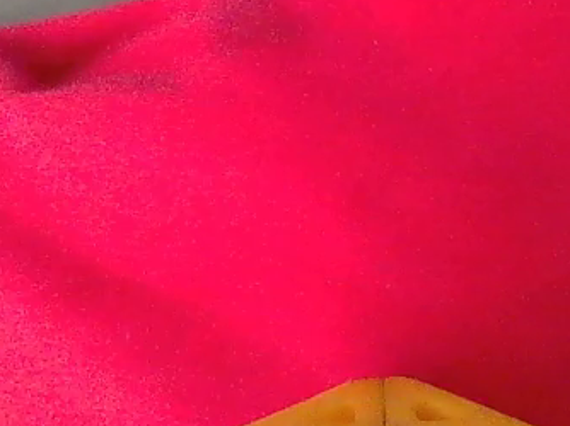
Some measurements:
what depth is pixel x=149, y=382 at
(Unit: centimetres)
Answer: 12.8 centimeters or so.
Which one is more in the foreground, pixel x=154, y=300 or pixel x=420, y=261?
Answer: That would be pixel x=420, y=261.
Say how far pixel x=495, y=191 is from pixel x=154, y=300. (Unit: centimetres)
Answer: Roughly 6.6 centimeters.
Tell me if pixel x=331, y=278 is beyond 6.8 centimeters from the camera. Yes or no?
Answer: Yes
